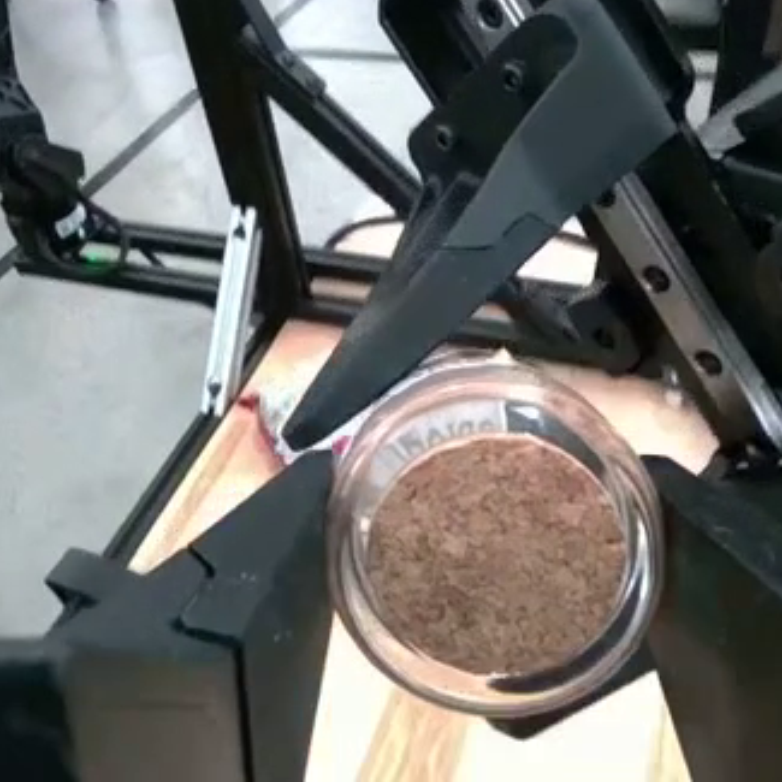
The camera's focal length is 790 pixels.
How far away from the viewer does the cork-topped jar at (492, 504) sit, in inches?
3.3in
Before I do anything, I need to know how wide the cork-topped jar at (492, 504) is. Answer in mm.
39mm
